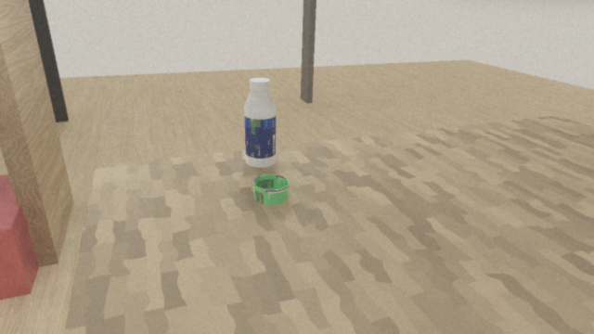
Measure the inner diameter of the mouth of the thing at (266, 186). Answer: ~1.8 in.
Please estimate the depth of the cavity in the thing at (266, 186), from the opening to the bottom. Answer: ~0.8 in.
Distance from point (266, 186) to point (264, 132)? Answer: ~3.8 in.
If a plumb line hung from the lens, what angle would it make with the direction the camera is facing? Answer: ~66 deg.
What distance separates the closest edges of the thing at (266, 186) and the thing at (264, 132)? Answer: ~3.0 in.
